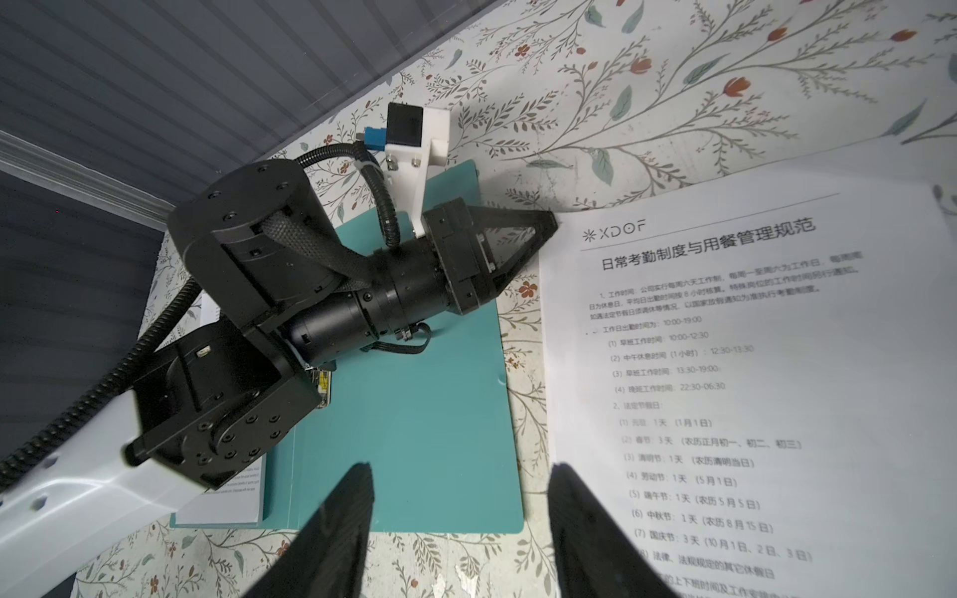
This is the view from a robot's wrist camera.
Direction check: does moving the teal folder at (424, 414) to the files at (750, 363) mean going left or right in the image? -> right
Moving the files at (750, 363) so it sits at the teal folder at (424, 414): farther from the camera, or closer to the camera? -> farther
